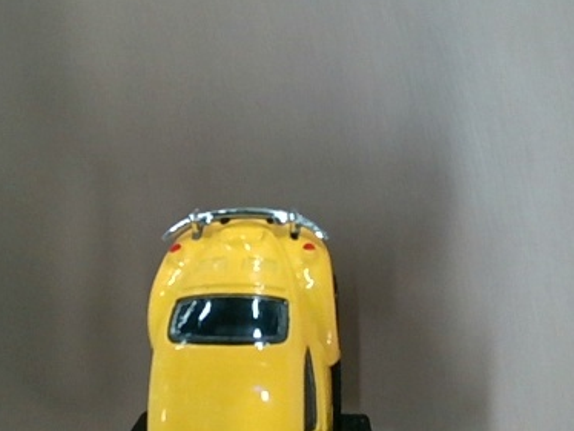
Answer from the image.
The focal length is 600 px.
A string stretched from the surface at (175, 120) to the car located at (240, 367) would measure 8 cm.
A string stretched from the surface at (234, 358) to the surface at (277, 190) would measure 6 cm.
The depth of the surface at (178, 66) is 16 cm.
